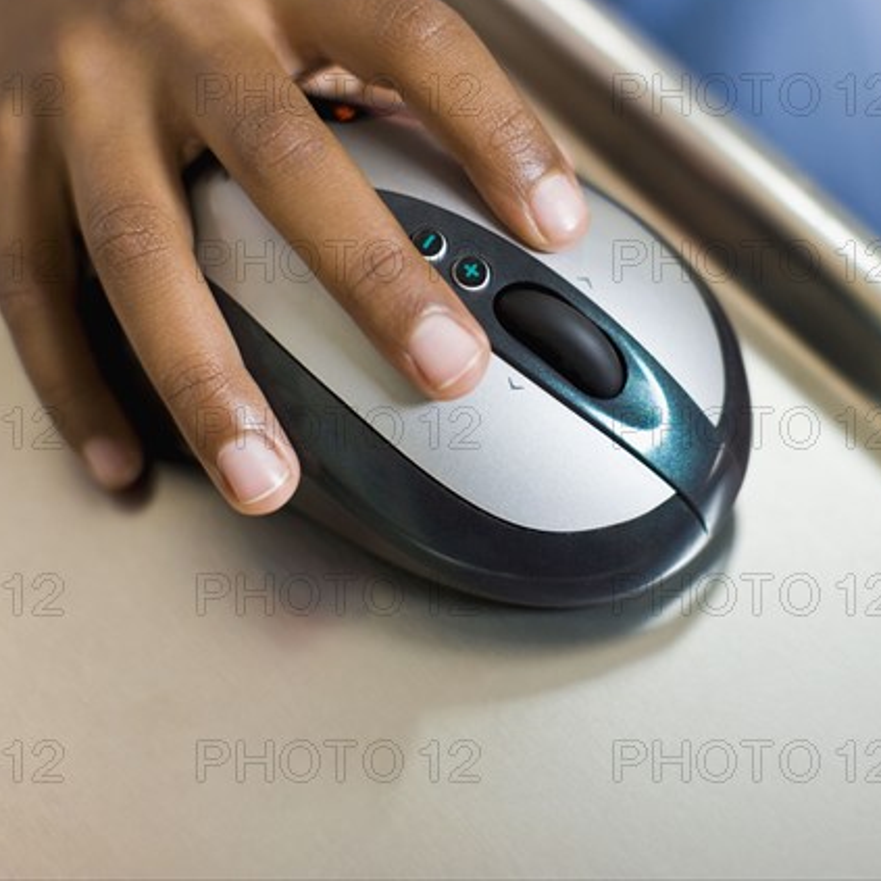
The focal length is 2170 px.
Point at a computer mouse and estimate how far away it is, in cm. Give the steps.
Pixel: (544, 409)
Edge pixels: (194, 221), (727, 513)
Size in the image = √((727 − 194)² + (513 − 221)²) = 608 px
Real size ≈ 9.5 cm
Distance = focal length × real size ÷ size in the image = 2170 × 9.5 ÷ 608 = 33.9 cm
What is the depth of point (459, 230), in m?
0.35
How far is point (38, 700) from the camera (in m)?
0.34
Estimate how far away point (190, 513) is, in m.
0.36
